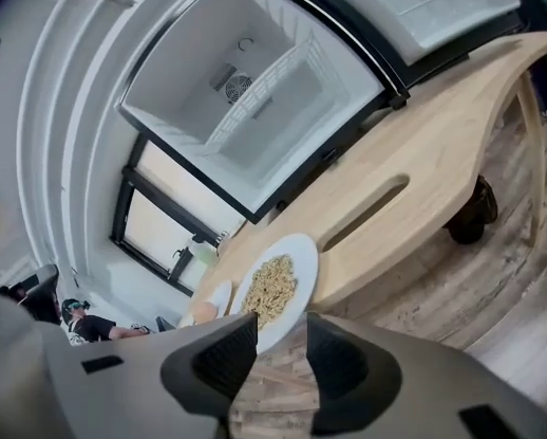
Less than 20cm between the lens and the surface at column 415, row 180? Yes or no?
yes
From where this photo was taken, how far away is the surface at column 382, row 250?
10.0cm, roughly.
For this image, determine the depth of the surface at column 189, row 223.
I'd estimate 125.2cm.
